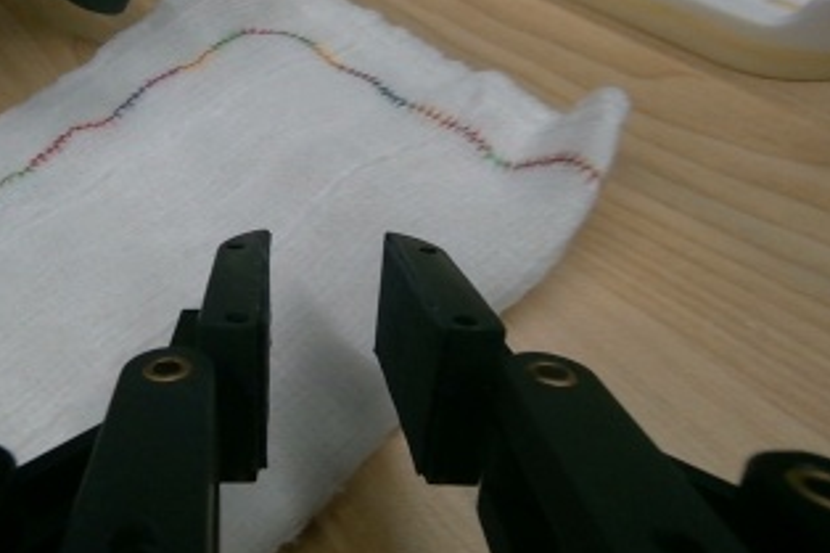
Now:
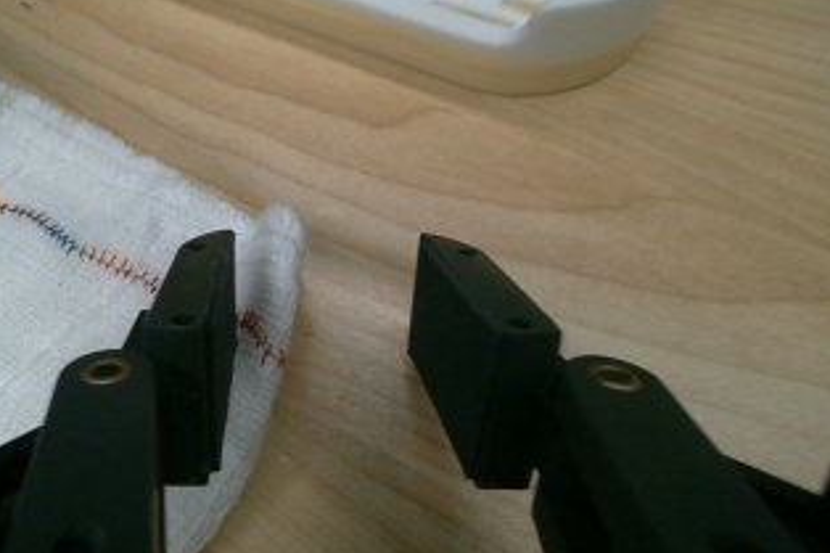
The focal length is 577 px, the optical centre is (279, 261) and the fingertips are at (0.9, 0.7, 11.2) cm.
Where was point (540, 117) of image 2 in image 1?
[784, 96]
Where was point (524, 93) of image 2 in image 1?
[773, 77]
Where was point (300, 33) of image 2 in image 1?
[569, 0]
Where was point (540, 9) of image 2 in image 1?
[814, 0]
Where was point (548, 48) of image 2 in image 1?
[809, 35]
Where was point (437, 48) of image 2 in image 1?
[702, 24]
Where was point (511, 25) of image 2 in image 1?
[778, 13]
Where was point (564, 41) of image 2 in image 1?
[827, 29]
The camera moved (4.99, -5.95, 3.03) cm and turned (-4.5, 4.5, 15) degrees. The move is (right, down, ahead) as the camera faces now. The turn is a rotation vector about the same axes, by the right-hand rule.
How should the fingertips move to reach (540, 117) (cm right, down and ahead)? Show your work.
In image 1: (784, 96)
Lens distortion: small
Without the rotation = (784, 96) rotated by (4.5, -4.5, -15) degrees = (662, -60)
Shift in y = -60 - 117 = -177 px
Pixels from centre = -60 - 261 = -321 px
Depth = (focal length · move down - pixels from centre · move ahead) / shift = (577 · (-5.95) - (-321) · 3.03) / (-177) = (-3433.15 - (-972.63)) / (-177) = -2460.52 / (-177) = 13.9 cm
Right of the camera = (x - centre x) · depth / focal length = (540 - 279) · 13.9 / 577 = 6.3 cm
Down from the camera = (y - centre y) · depth / focal length = (117 - 261) · 13.9 / 577 = -3.5 cm
Offset = (right, down, depth) - fingertips = (6.3, -3.5, 13.9) - (0.9, 0.7, 11.2) = (5.4, -4.2, 2.7) cm
Between the fingers? no
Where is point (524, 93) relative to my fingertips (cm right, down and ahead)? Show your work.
In image 1: (773, 77)
Lens distortion: small
Without the rotation = (773, 77) rotated by (4.5, -4.5, -15) degrees = (648, -76)
Shift in y = -76 - 93 = -169 px
Pixels from centre = -76 - 261 = -337 px
Depth = (focal length · move down - pixels from centre · move ahead) / shift = (577 · (-5.95) - (-337) · 3.03) / (-169) = (-3433.15 - (-1021.11)) / (-169) = -2412.04 / (-169) = 14.3 cm
Right of the camera = (x - centre x) · depth / focal length = (524 - 279) · 14.3 / 577 = 6.1 cm
Down from the camera = (y - centre y) · depth / focal length = (93 - 261) · 14.3 / 577 = -4.2 cm
Offset = (right, down, depth) - fingertips = (6.1, -4.2, 14.3) - (0.9, 0.7, 11.2) = (5.2, -4.9, 3.1) cm
Between the fingers? no
